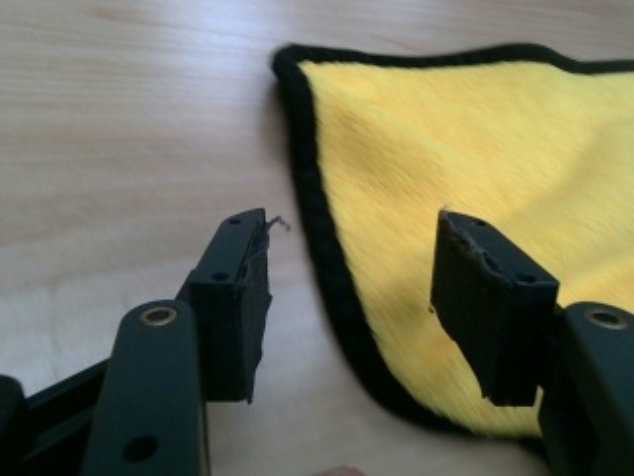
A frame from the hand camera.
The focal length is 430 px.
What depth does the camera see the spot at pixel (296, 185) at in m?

About 0.141 metres.

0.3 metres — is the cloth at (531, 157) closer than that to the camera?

Yes.

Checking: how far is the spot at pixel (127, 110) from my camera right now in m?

About 0.137 metres.

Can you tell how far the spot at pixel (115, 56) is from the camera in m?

About 0.147 metres.

